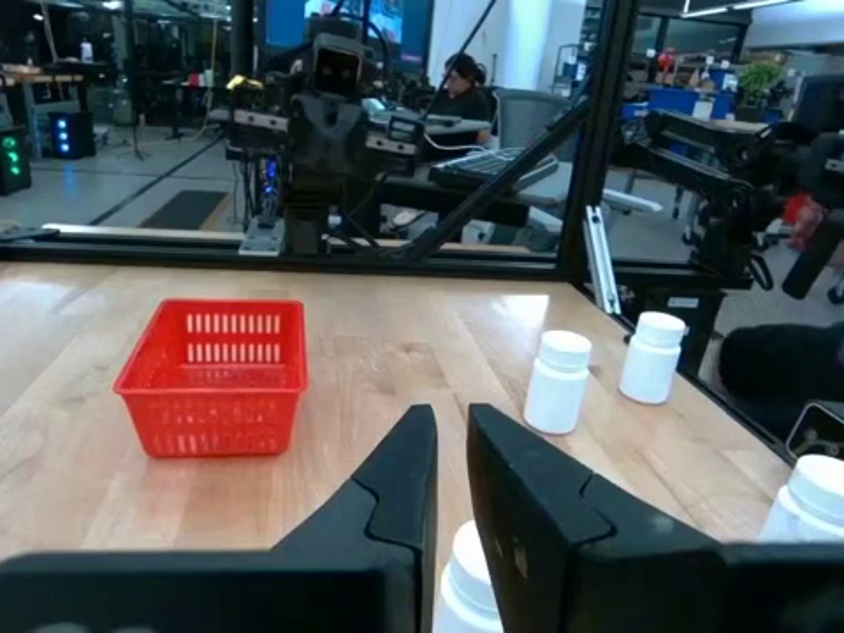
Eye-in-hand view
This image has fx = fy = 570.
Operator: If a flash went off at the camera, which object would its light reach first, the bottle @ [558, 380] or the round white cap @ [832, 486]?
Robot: the round white cap
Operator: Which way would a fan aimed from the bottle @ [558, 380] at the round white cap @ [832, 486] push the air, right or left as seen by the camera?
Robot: right
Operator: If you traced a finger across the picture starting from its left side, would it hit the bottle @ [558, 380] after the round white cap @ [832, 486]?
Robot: no
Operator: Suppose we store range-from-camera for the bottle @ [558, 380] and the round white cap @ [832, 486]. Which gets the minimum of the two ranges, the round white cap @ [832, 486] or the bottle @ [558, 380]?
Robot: the round white cap
